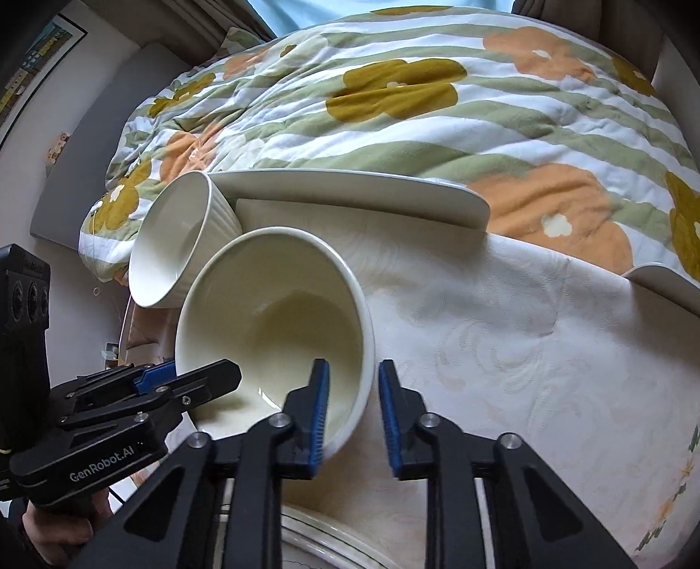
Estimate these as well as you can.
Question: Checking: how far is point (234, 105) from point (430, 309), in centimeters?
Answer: 80.0 cm

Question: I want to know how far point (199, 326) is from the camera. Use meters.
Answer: 0.138 m

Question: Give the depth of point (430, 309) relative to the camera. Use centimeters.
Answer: 14.1 cm

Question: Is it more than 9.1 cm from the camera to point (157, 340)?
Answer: yes

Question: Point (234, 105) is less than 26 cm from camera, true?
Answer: no

